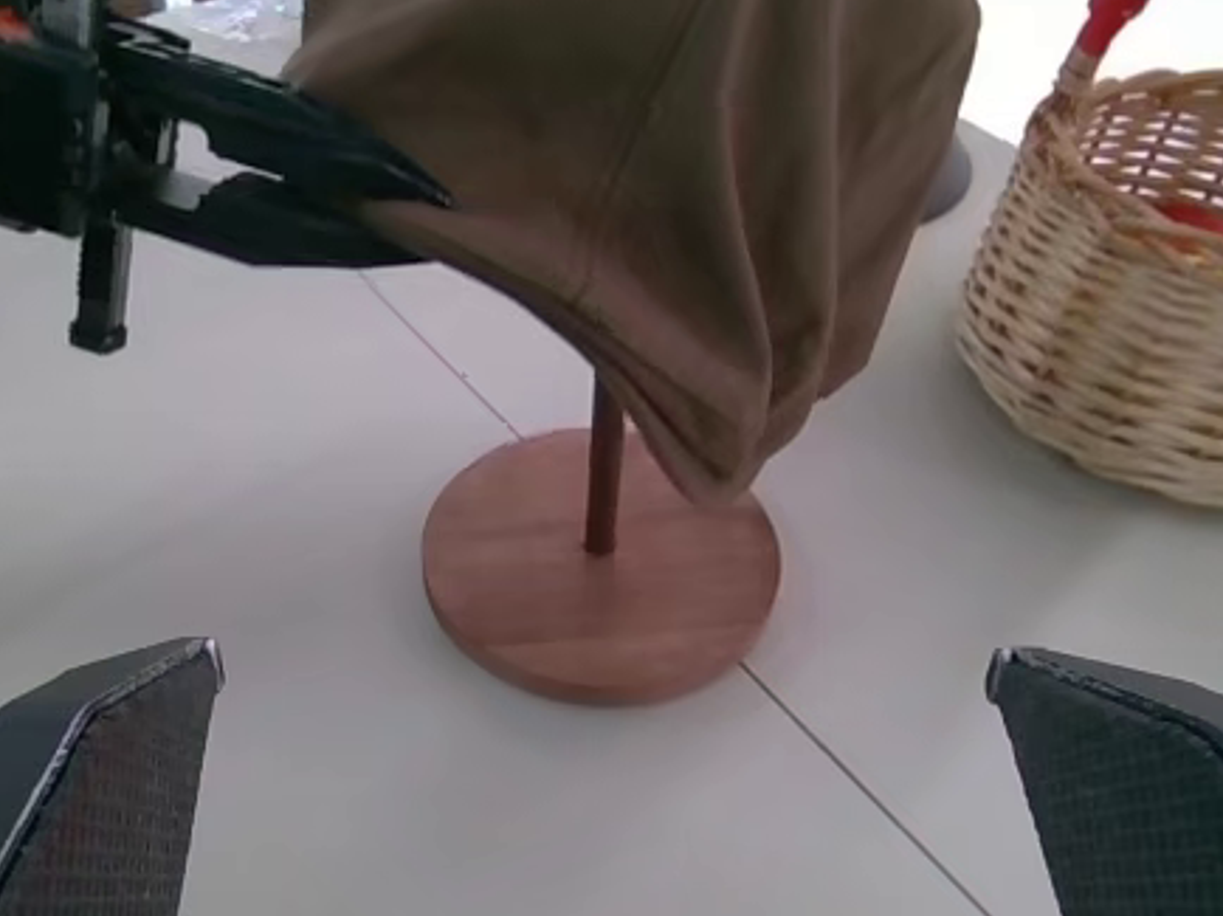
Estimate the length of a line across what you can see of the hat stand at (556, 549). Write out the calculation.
Actual span ≈ 13.7 cm
Opposite edges: (443, 490), (748, 650)
Span in pixels = √((748 - 443)² + (650 - 490)²) = 344 px
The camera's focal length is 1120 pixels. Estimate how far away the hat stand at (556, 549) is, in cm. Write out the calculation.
Distance = focal length · actual span / span in pixels = 1120 · 13.7 / 344 = 44.6 cm
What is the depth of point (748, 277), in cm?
25.6
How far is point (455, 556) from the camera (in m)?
0.433
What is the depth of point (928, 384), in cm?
50.6
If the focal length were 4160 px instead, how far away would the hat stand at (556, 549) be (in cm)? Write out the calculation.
Distance = focal length · actual span / span in pixels = 4160 · 13.7 / 344 = 165.7 cm
